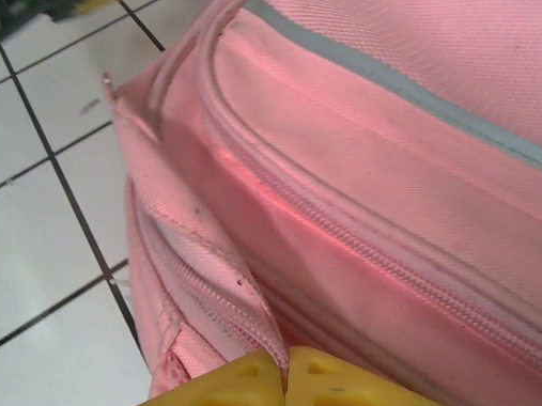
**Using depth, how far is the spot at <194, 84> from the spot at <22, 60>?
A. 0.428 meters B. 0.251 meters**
B

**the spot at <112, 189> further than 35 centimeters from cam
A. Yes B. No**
B

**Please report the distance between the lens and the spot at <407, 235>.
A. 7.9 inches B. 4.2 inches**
B

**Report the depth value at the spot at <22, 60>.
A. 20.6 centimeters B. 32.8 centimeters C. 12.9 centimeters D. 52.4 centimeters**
B

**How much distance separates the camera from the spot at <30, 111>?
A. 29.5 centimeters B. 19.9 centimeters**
A

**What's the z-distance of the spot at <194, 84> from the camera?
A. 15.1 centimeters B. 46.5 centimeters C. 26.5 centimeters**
A

